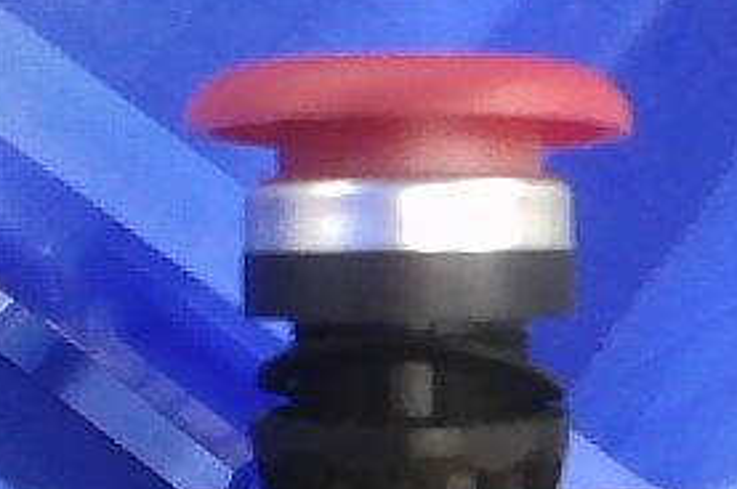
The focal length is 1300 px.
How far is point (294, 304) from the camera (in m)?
0.110
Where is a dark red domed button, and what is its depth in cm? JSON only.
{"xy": [341, 115], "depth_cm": 10.4}
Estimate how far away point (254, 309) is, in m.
0.113
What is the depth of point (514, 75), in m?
0.106
